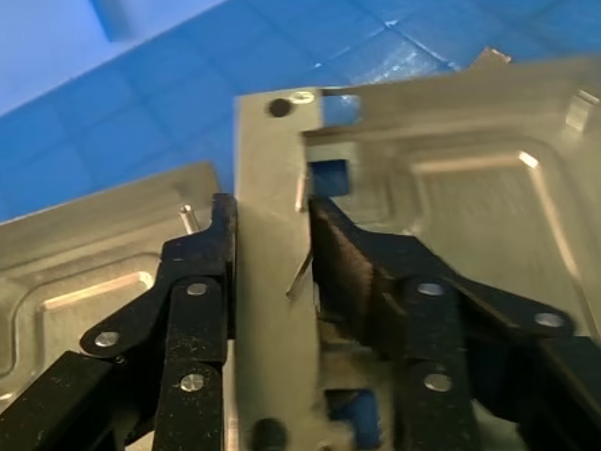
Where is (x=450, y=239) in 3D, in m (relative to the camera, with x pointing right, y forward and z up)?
(0.043, 0.179, -0.004)

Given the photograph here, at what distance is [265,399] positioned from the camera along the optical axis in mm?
130

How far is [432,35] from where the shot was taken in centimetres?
23.4

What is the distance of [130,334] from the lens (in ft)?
0.35

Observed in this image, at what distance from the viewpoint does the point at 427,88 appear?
187 millimetres

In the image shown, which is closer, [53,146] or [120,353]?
[120,353]

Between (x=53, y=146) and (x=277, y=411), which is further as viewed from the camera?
(x=53, y=146)

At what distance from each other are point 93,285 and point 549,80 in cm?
15.7

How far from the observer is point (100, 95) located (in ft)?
0.80

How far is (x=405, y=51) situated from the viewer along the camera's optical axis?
23.0 cm

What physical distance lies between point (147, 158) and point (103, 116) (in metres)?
0.04

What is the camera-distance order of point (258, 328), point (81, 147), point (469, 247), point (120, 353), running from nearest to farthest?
point (120, 353) → point (258, 328) → point (469, 247) → point (81, 147)

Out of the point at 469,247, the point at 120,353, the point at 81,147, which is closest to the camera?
the point at 120,353

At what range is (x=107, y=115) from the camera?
235 millimetres

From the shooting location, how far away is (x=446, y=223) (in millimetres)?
181

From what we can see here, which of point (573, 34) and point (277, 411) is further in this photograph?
point (573, 34)

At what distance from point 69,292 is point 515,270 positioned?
0.436 ft

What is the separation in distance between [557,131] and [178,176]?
0.12 m

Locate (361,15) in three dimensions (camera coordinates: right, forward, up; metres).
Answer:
(0.025, 0.247, 0.088)

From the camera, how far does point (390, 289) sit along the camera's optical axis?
4.84 inches

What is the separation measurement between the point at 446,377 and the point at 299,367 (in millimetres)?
45

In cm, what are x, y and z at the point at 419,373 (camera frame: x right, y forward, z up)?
(1.9, 9.7, -2.4)
